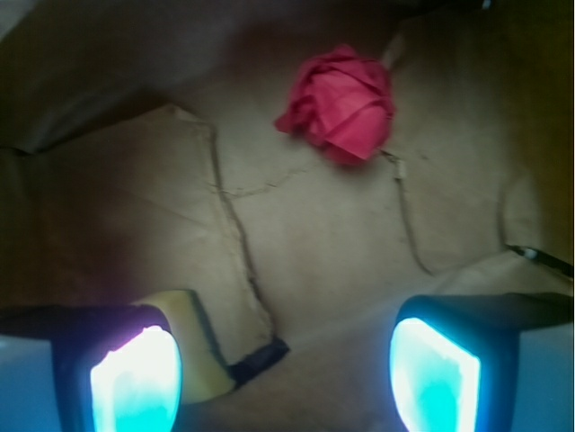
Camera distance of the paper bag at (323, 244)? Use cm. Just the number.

18.3

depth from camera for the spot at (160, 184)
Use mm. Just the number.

179

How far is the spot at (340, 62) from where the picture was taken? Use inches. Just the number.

5.1

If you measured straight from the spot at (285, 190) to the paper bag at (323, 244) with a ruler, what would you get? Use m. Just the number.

0.041

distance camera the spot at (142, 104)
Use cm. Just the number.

17.7

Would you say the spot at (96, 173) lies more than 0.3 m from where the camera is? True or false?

False.

